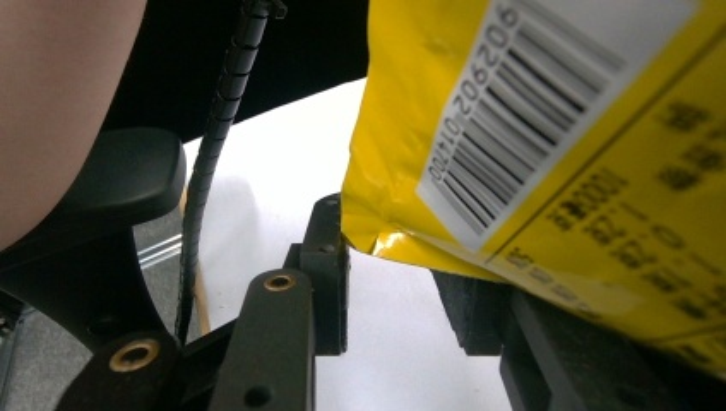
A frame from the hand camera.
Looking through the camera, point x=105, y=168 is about 23.0 cm away.
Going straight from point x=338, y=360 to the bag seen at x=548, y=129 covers 18.4 cm.
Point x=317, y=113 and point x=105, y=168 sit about 18.7 cm from each other.
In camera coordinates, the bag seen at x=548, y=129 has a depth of 4.5 cm.
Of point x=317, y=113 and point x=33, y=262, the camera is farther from point x=317, y=113.
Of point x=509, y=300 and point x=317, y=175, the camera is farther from point x=317, y=175.
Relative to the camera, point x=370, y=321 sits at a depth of 21.2 cm.
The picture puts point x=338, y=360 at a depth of 20.0 cm.
